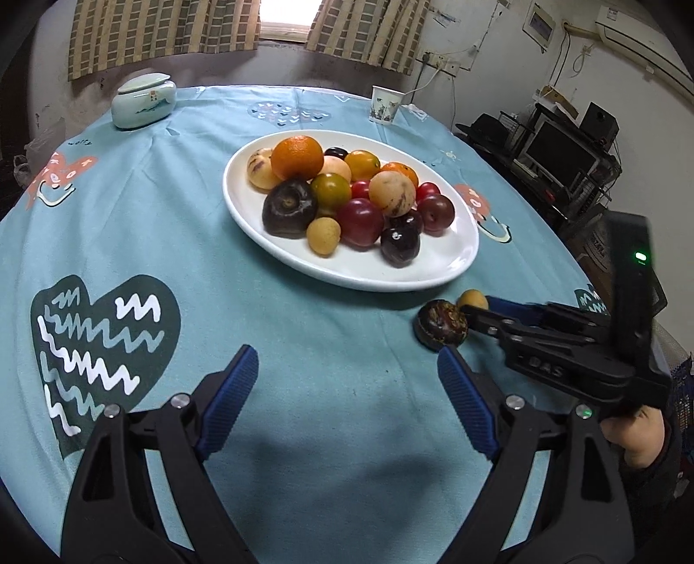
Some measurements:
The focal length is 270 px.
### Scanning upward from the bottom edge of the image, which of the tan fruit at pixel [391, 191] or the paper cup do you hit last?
the paper cup

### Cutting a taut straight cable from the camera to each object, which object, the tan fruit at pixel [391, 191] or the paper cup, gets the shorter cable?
the tan fruit

